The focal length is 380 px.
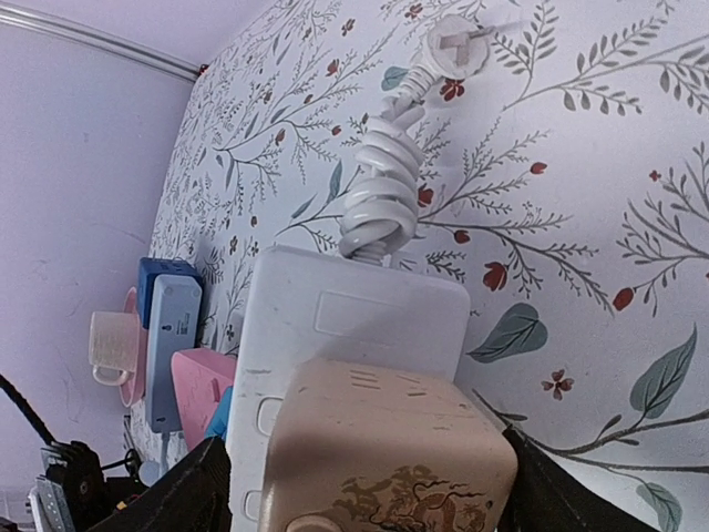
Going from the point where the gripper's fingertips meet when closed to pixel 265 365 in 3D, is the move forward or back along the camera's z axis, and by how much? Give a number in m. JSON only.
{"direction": "forward", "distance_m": 0.031}

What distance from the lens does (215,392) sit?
8.61 inches

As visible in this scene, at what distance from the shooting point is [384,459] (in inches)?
2.64

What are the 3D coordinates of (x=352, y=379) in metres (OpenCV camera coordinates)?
(-0.001, 0.033, 0.105)

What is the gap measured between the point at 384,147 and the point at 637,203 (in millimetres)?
98

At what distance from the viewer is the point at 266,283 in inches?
4.93

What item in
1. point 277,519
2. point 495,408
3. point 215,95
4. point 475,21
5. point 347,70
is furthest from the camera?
point 215,95

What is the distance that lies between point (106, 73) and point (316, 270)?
74.8 cm

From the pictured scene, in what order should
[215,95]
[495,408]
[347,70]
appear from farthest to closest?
[215,95], [347,70], [495,408]

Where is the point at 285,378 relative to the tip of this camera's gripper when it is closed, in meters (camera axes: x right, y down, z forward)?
(-0.026, -0.013, 0.031)

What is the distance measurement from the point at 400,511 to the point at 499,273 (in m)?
0.102

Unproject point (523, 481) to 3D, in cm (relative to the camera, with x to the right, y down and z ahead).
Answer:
(3.6, 4.7, 6.7)

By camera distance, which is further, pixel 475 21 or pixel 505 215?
pixel 475 21

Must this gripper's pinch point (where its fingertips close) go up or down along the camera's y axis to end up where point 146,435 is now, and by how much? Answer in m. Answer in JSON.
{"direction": "down", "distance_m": 0.219}

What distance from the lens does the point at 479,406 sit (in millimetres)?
138

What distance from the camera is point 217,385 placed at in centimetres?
22.0

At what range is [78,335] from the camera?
0.581 metres

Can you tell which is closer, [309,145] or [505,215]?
[505,215]

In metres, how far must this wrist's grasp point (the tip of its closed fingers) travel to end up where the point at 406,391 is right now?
0.022

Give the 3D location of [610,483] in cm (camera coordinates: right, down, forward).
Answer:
(8.6, 7.4, 9.3)

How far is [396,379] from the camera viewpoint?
0.111 metres

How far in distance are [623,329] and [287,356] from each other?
0.115m

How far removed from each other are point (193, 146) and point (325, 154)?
0.369 m

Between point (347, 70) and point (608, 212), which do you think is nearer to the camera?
point (608, 212)

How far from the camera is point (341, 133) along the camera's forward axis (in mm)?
237

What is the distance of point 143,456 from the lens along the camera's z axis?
510mm

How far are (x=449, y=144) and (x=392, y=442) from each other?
0.144 metres
